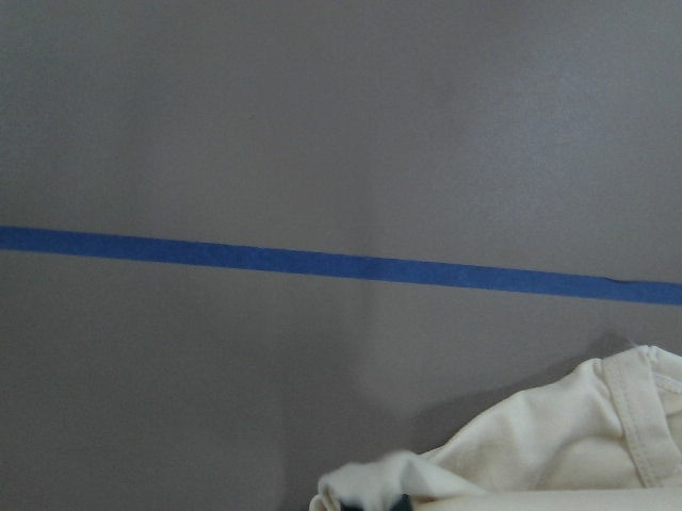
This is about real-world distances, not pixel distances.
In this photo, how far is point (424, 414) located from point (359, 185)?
102mm

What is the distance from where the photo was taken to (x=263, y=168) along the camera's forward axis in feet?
0.726

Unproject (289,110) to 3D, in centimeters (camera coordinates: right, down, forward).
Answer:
(-2.4, -6.8, 22.8)

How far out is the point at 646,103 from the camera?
0.238 m

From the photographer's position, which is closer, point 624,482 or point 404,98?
point 624,482

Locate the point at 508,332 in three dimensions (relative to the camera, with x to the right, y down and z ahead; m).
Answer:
(0.071, 0.032, 0.212)

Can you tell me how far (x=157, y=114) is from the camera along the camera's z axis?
0.224m

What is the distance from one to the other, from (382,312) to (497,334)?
0.164 ft

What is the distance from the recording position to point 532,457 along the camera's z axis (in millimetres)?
195

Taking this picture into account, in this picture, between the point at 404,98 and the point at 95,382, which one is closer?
the point at 95,382

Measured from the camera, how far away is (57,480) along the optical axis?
0.190 metres

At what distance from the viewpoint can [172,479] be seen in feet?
0.632

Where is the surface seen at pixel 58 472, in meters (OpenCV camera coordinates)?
(-0.110, 0.083, 0.191)

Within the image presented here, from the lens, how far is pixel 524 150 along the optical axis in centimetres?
23.0

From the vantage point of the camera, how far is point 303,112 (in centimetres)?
22.8

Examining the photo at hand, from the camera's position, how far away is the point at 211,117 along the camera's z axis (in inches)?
8.86

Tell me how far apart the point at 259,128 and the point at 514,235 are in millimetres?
124

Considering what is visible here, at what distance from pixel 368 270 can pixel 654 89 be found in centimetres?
16.8

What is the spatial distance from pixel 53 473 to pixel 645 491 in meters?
0.223

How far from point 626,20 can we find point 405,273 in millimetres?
174

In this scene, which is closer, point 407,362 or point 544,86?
point 407,362
